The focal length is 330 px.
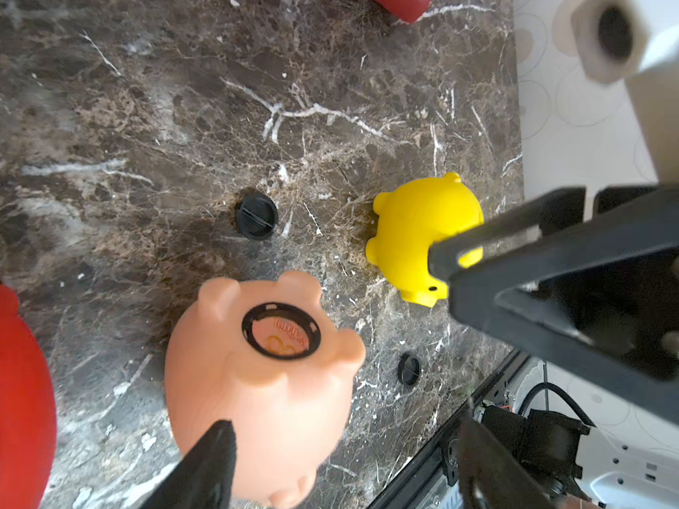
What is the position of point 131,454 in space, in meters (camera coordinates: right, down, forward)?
(-0.133, 0.120, 0.215)

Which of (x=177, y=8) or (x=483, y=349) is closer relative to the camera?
(x=177, y=8)

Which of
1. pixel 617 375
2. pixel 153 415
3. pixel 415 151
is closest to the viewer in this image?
pixel 617 375

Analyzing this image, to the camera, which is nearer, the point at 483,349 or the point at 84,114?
the point at 84,114

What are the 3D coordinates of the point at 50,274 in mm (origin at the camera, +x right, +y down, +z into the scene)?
(-161, 10, 187)

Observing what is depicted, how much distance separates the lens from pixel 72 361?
7.65 inches

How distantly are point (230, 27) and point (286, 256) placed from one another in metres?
0.17

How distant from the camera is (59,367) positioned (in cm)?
19.1

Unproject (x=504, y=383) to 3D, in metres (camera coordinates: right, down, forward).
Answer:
(0.286, 0.209, 0.568)

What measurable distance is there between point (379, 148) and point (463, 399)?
36.9 cm

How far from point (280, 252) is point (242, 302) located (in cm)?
9.9

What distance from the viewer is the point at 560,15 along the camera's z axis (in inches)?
22.65

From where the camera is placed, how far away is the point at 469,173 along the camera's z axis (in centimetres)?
48.7

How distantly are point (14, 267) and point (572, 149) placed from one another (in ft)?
2.52

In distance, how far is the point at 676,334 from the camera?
0.308 ft

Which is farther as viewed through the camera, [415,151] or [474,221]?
[415,151]

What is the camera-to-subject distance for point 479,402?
512mm

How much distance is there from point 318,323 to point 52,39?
0.21 metres

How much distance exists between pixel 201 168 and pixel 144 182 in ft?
0.12

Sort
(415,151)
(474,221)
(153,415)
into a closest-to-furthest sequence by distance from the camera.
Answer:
1. (153,415)
2. (474,221)
3. (415,151)

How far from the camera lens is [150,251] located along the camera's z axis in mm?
218

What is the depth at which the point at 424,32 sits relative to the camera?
405mm

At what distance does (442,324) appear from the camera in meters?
0.45
